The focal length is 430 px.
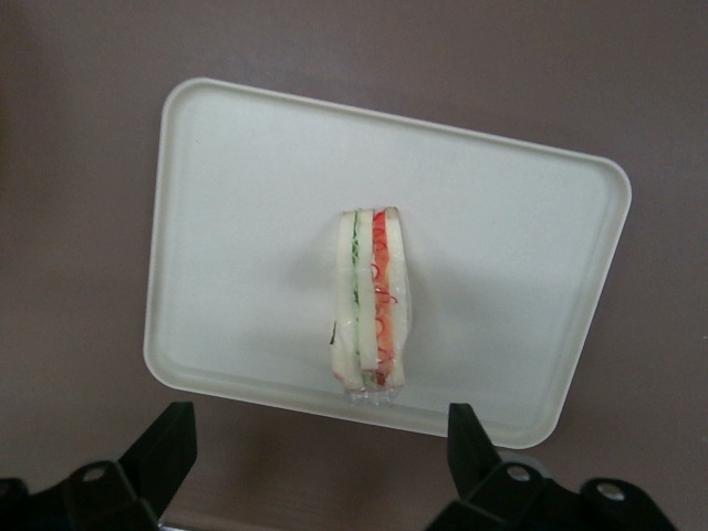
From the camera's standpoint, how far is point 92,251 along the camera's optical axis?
36.9cm

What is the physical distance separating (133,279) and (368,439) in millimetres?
259

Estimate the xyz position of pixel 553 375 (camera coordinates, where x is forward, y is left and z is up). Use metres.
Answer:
(0.385, -0.177, -0.094)

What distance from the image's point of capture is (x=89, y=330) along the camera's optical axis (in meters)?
0.386

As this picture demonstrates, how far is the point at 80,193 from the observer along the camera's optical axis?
35.8 centimetres

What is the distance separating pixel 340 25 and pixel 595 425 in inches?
16.16

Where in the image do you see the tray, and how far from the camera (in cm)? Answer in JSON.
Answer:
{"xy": [231, 177], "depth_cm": 35.1}

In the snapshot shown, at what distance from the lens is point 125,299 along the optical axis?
0.379m

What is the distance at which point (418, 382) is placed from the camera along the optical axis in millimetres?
390

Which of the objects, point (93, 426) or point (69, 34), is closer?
point (69, 34)

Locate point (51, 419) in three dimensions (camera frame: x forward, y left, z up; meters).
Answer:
(0.408, 0.293, -0.142)

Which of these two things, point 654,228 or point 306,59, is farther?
point 654,228

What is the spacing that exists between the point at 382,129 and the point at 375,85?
3.4 centimetres

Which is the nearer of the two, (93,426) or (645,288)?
(645,288)

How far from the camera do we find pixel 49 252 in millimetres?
371

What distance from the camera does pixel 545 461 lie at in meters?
0.405

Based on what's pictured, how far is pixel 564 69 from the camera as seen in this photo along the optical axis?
1.072 feet

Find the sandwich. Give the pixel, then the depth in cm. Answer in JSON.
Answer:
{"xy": [372, 301], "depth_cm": 30.2}

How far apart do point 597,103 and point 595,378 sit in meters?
0.236
